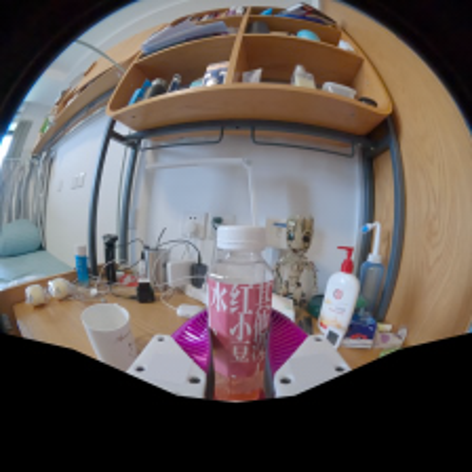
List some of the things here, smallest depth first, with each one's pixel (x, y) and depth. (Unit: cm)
- white cup: [108, 327], 19.9 cm
- blue box: [361, 329], 28.7 cm
- white pump bottle: [342, 291], 31.0 cm
- blue bottle: [81, 251], 36.3 cm
- blue bottle: [371, 272], 38.3 cm
- black power adapter: [144, 293], 40.6 cm
- robot figurine: [296, 274], 43.0 cm
- white power adapter: [178, 272], 48.2 cm
- black power adapter: [199, 270], 49.3 cm

